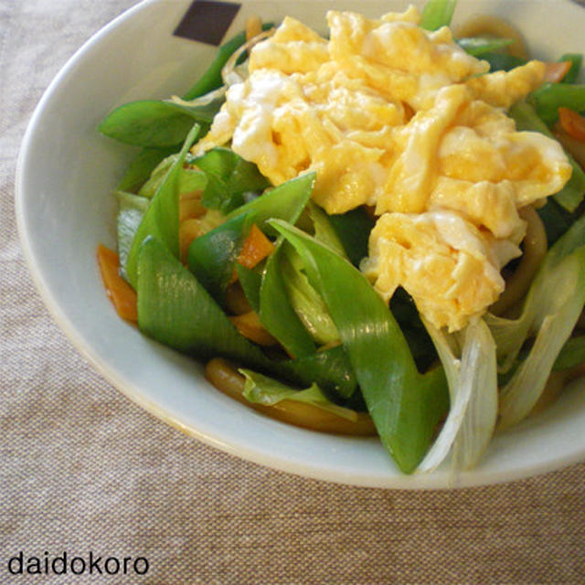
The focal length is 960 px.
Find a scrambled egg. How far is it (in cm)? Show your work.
Location: (400, 149)
Edge pixels: (260, 42), (521, 239)
Size in pixels = √((521 − 260)² + (239 − 42)²) = 327 px
Real size ≈ 9.2 cm
Distance = focal length × real size ÷ size in pixels = 960 × 9.2 ÷ 327 = 27.0 cm
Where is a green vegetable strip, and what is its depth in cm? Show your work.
Location: (377, 353)
Edge pixels: (280, 221), (428, 448)
Size in pixels = √((428 − 280)² + (448 − 221)²) = 271 px
Real size ≈ 7.1 cm
Distance = focal length × real size ÷ size in pixels = 960 × 7.1 ÷ 271 = 25.2 cm
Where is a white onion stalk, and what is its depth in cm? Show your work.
Location: (465, 395)
Edge pixels: (460, 468), (473, 320)
Size in pixels = √((473 − 460)² + (468 − 320)²) = 149 px
Real size ≈ 3.8 cm
Distance = focal length × real size ÷ size in pixels = 960 × 3.8 ÷ 149 = 24.5 cm
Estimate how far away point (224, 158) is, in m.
0.28
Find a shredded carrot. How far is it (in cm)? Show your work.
Location: (117, 284)
Edge pixels: (100, 244), (133, 322)
Size in pixels = √((133 − 100)² + (322 − 244)²) = 85 px
Real size ≈ 2.4 cm
Distance = focal length × real size ÷ size in pixels = 960 × 2.4 ÷ 85 = 27.1 cm
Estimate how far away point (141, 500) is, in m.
0.29
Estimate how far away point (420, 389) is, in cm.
25.1
